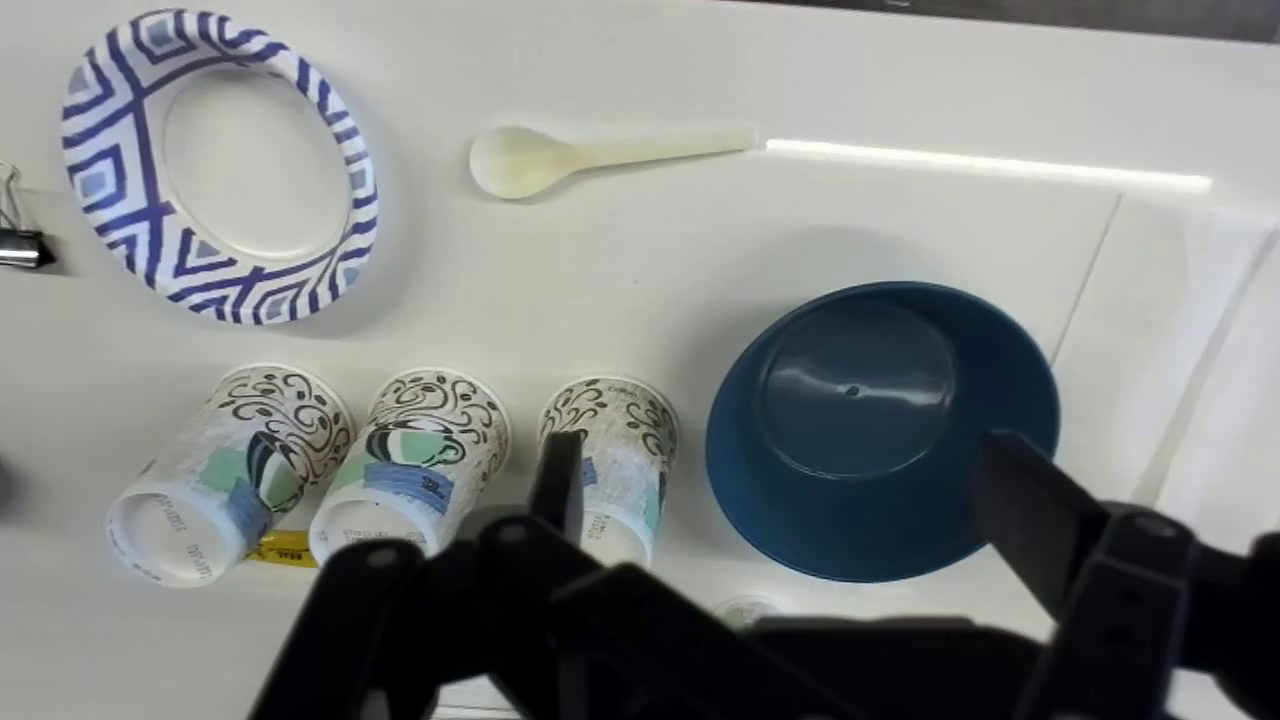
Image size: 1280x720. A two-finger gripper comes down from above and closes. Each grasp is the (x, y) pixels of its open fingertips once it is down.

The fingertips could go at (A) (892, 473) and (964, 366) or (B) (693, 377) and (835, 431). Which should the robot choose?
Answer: B

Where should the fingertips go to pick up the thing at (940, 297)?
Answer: [[890, 395], [1042, 334]]

